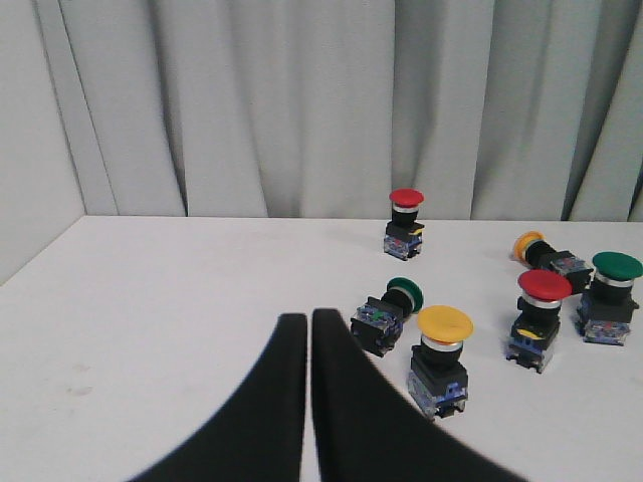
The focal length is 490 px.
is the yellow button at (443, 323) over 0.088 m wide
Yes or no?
No
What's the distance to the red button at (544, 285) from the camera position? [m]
Approximately 0.387 m
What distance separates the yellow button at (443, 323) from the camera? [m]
Approximately 0.339 m
